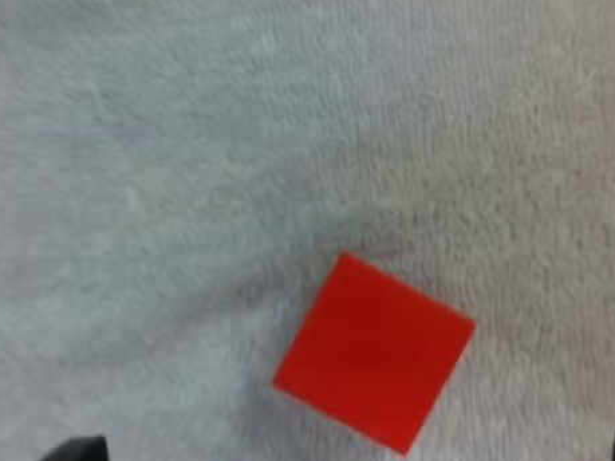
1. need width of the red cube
around 3.7 centimetres
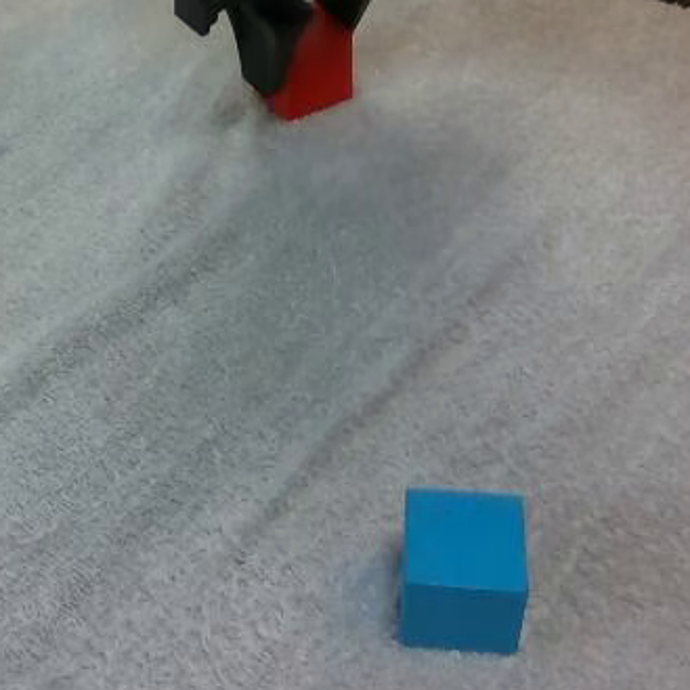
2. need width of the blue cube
around 3.9 centimetres
